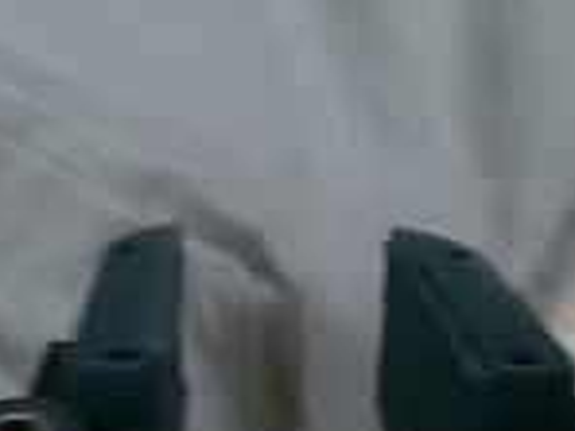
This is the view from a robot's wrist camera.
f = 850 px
What's the 3D distance pixel (518, 215) to pixel (320, 386), in centimeters? Return JSON. -> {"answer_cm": 6.1}
Does the gap between the lens and pixel (134, 64) exceed 40 centimetres? Return JSON. -> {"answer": false}
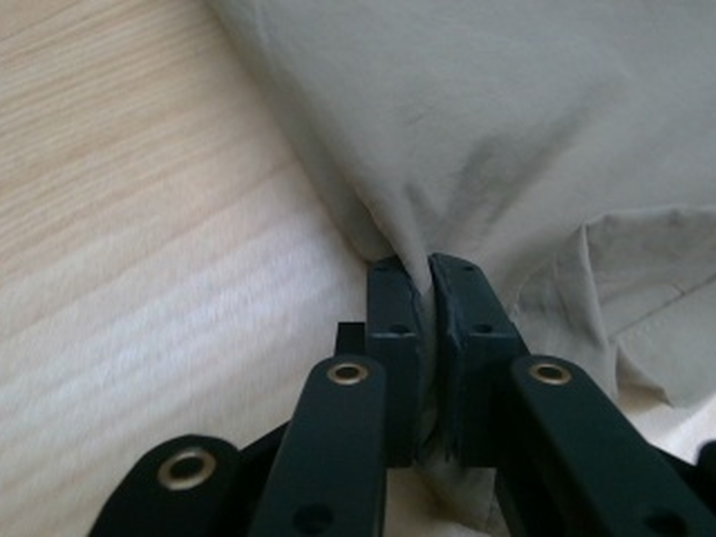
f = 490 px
What's the 3D distance pixel (133, 424) to pixel (198, 48), in centimeters? Return JSON. -> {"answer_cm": 10.9}
Does the gap between the lens and pixel (54, 312) exceed 19 centimetres? Return JSON. -> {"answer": false}
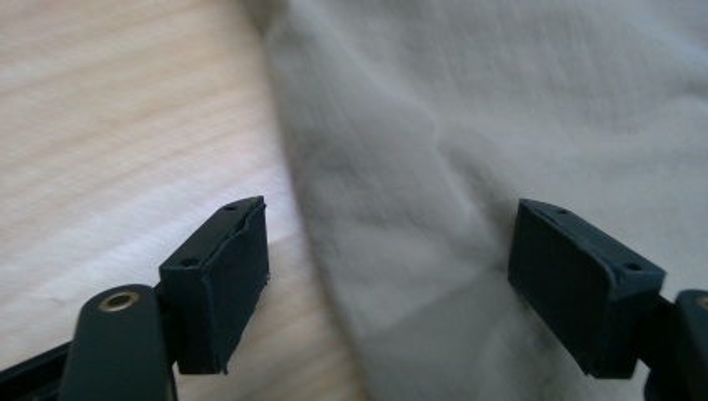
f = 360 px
What's the 3D distance pixel (112, 119) to pixel (323, 162), in centimeters? Return JSON. -> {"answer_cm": 7.5}
Does the gap between the lens and pixel (411, 256) exceed 20 centimetres? Return JSON. -> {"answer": false}
